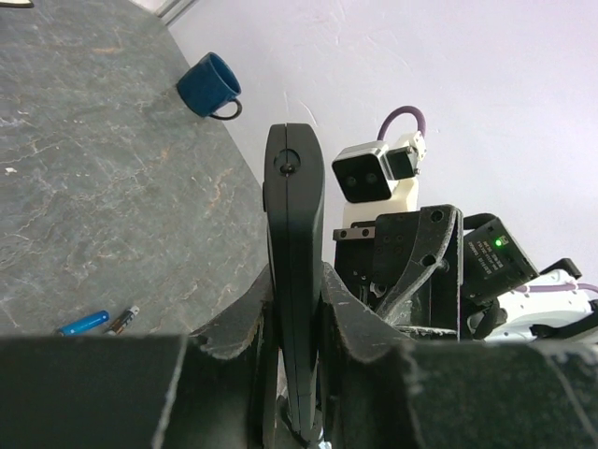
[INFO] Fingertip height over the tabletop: 0.226 meters
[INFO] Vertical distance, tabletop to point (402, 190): 0.271 meters
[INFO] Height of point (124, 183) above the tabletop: 0.000 meters
